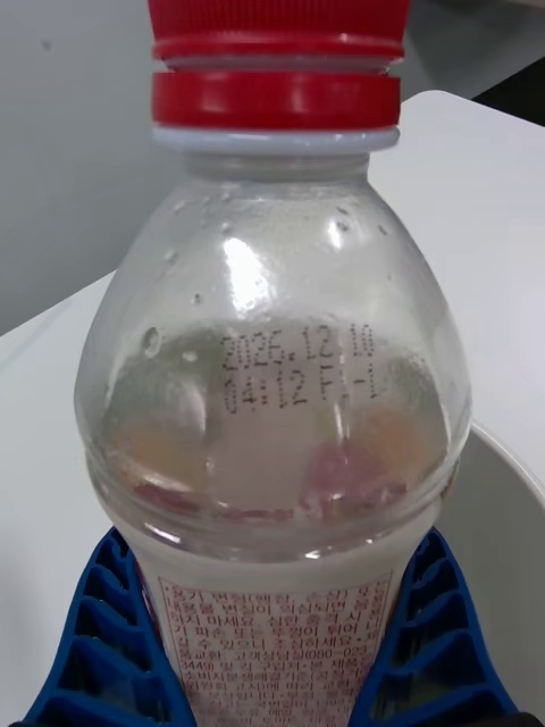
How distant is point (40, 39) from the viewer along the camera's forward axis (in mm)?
1139

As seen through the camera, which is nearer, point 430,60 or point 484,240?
point 484,240

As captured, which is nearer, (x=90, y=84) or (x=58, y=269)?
(x=90, y=84)

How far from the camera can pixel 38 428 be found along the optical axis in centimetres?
57.5

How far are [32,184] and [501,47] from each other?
2.016 metres

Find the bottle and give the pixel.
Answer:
(274,376)

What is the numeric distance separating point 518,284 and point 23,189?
1.365 meters

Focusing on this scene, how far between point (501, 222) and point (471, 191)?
0.261 ft

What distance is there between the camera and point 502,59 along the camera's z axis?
1.975 meters

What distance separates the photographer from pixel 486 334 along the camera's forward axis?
0.523 meters

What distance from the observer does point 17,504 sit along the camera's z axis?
1.686 ft

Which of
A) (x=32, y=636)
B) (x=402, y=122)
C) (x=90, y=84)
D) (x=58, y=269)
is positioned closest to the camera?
(x=32, y=636)

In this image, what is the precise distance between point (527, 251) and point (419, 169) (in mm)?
239

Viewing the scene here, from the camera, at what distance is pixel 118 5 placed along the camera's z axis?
46.59 inches

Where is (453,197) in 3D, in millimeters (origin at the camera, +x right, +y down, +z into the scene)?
(280, -256, 667)

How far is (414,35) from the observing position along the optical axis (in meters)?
1.704

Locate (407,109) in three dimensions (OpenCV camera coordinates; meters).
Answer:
(0.262, -0.484, 0.831)

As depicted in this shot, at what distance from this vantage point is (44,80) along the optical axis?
1.192 m
